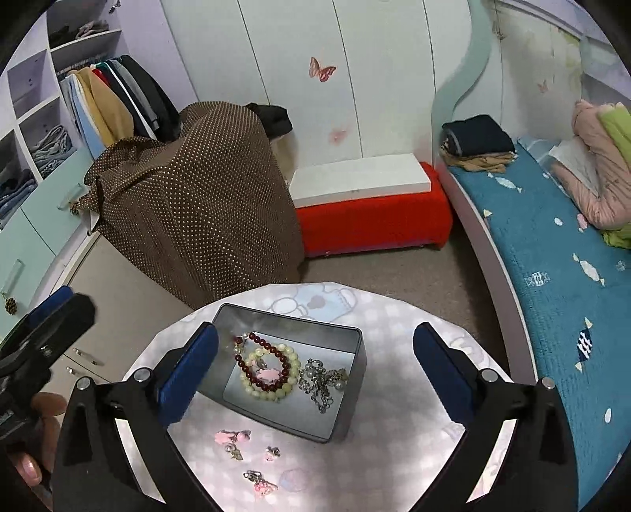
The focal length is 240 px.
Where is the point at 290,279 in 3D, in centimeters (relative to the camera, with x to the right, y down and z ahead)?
(-9.8, 9.4, 98.5)

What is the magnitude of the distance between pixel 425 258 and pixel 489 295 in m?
0.374

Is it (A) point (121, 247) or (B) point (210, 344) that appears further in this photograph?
(A) point (121, 247)

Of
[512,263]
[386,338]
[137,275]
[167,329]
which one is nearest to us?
[386,338]

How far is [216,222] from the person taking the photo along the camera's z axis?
562 mm

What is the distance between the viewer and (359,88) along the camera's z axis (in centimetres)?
89.3

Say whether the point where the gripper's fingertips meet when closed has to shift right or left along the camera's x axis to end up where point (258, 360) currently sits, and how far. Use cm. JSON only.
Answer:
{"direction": "left", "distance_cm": 6.3}

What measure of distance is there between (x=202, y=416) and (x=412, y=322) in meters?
0.259

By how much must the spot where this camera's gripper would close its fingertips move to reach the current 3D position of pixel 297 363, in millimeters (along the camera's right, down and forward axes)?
(-19, 73, 105)

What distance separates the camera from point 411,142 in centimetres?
106.1

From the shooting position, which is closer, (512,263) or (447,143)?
(512,263)

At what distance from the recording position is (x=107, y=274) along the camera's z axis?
613mm

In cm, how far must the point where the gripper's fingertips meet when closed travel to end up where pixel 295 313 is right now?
15.8

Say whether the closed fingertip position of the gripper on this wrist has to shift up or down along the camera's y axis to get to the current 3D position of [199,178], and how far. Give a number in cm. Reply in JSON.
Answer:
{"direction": "up", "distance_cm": 23.0}

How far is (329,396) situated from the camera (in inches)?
8.12

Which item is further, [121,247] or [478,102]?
[478,102]

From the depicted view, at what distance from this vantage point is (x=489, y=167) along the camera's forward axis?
0.778 metres

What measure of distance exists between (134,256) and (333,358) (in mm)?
842

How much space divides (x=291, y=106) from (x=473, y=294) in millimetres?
1198

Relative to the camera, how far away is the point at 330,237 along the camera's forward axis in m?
1.109

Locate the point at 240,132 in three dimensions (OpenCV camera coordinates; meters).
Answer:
(-0.231, -0.384, 0.662)

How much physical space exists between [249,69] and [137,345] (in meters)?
1.256

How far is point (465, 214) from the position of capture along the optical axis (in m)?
0.813

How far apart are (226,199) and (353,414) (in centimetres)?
59.6

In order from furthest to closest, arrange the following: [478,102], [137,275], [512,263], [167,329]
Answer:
[478,102]
[137,275]
[512,263]
[167,329]

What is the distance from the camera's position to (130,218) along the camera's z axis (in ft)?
1.888

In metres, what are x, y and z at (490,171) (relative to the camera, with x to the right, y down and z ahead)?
(0.741, -0.359, 0.791)
